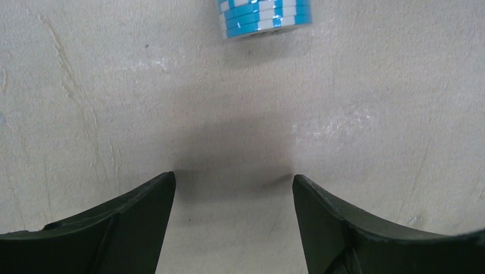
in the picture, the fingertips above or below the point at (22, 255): above
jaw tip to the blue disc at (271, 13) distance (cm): 9.2
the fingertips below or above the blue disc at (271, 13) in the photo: below
